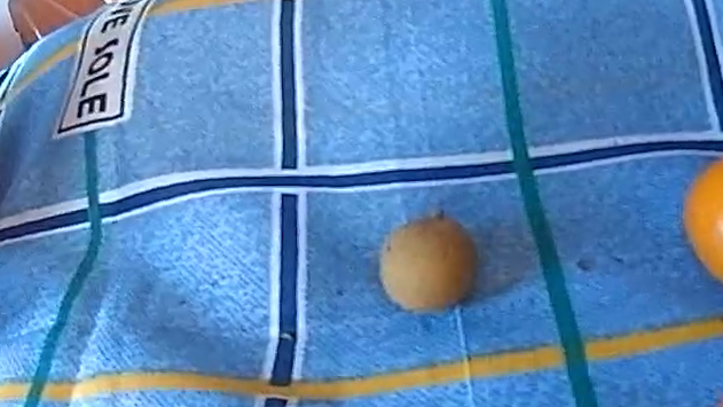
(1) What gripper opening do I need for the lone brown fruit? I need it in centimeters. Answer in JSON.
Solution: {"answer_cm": 2.8}
